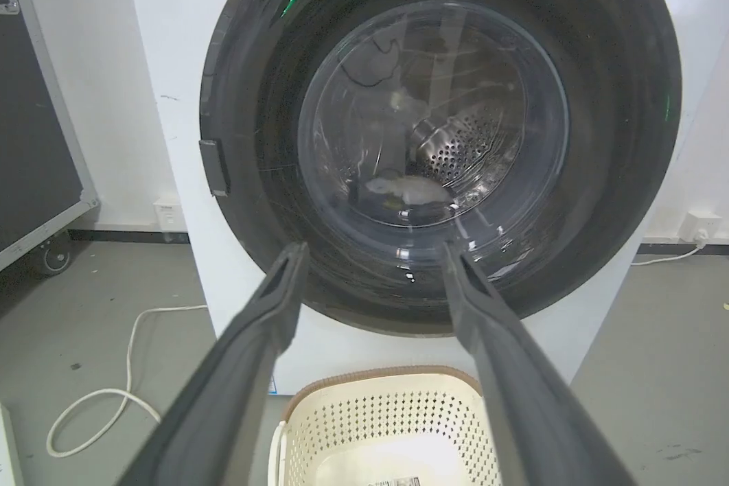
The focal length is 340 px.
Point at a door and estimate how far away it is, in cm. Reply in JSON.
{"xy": [627, 129], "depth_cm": 33.3}
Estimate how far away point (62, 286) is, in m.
0.918
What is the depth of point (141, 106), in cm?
90.0
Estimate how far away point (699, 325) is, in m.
0.823
